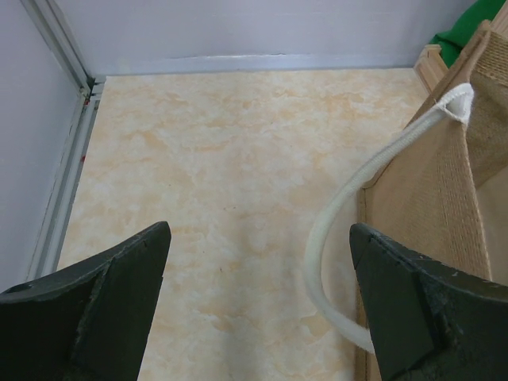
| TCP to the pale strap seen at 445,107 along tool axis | 9 centimeters |
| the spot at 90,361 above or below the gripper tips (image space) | below |
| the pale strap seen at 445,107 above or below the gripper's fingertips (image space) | above |
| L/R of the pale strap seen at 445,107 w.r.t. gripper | right |
